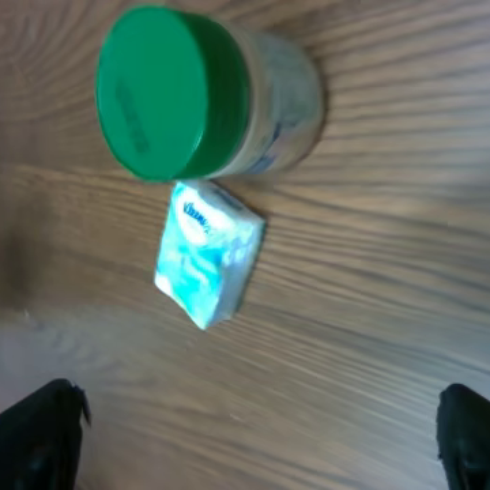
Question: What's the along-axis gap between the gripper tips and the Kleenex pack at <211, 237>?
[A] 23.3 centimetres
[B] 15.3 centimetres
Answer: B

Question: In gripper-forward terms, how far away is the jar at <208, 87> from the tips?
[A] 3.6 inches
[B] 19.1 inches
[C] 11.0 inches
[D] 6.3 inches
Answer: A

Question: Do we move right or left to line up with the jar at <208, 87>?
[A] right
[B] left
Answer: B

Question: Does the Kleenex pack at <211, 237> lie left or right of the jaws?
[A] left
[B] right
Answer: A

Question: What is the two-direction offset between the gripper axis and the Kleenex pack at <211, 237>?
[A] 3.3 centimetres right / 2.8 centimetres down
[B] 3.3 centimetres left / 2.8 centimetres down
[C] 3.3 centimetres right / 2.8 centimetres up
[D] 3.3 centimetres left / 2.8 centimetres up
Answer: B

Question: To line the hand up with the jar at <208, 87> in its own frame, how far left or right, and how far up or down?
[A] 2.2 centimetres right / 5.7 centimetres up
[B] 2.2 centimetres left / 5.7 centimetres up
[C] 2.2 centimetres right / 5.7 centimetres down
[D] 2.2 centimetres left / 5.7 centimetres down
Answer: B

